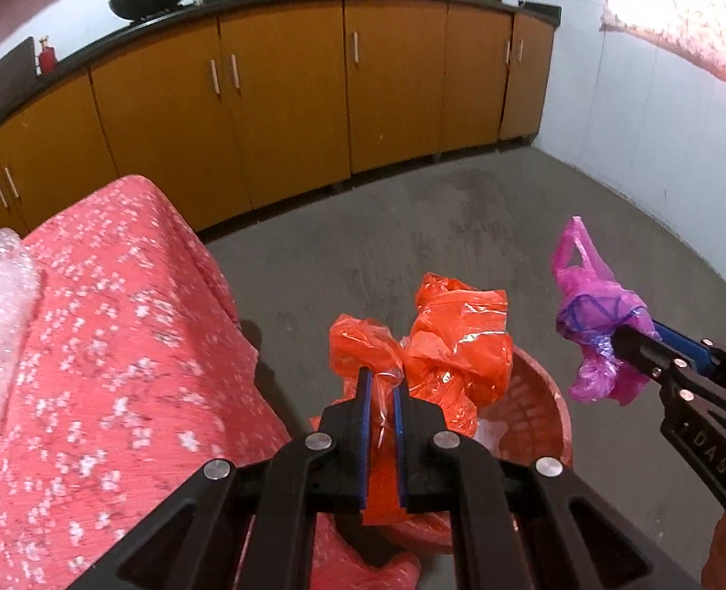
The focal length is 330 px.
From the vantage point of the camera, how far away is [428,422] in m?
0.09

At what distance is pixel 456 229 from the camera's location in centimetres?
102.3

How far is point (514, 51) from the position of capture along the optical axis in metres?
1.05

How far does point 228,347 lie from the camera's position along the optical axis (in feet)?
1.23

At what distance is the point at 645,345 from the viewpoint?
0.383ft

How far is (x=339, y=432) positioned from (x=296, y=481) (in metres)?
0.02

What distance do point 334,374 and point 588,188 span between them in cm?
141.4

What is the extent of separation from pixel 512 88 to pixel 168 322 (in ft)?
5.33

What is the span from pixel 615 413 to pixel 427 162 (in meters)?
1.22

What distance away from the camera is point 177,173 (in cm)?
82.4

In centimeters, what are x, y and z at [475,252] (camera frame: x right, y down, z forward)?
(33.7, -12.9, 94.8)

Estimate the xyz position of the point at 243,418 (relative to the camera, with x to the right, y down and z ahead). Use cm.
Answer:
(-8.7, 8.8, 21.5)

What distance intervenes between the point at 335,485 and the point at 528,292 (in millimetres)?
895

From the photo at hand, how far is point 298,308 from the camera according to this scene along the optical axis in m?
0.84

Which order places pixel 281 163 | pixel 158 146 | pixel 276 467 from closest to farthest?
pixel 276 467, pixel 158 146, pixel 281 163

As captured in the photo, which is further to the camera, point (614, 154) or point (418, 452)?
point (614, 154)

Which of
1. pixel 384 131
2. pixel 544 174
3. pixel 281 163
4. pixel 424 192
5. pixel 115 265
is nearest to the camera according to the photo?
pixel 115 265

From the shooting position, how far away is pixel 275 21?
0.66 m

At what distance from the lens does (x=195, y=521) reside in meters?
0.05

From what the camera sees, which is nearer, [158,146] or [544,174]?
[158,146]

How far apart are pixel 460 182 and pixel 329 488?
133.7 centimetres

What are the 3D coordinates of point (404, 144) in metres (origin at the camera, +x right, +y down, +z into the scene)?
(0.155, -0.583, 1.175)

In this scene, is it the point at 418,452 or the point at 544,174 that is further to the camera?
the point at 544,174
